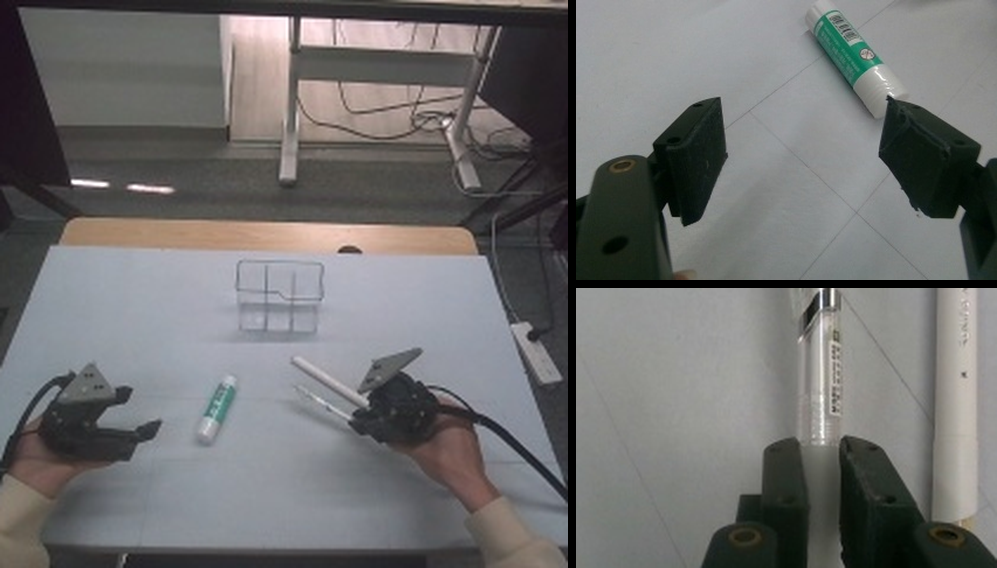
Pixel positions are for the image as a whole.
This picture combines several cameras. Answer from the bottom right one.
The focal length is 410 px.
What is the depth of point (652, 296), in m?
0.15
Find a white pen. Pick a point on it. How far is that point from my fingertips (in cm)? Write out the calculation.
Where the fingertips would meet: pixel (816, 473), depth ≈ 11.2 cm
White pen: pixel (956, 366), depth ≈ 12.8 cm
Ahead = object depth − fingertip depth = 12.8 − 11.2 = 1.6 cm
Right of the fingertips ≈ 4.5 cm
Down from the fingertips ≈ -3.3 cm
Straight-line distance = √(ahead² + right² + down²) = √(1.6² + 4.5² + (-3.3)²) = 5.8 cm
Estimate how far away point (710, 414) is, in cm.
13.8
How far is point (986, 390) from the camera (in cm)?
13.9
